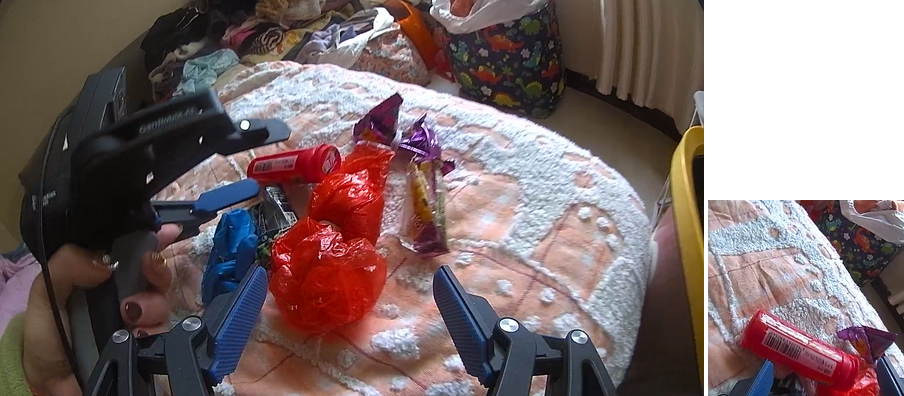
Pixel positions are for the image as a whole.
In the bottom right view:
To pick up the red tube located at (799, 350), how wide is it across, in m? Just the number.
0.029

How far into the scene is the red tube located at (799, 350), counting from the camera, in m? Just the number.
0.131

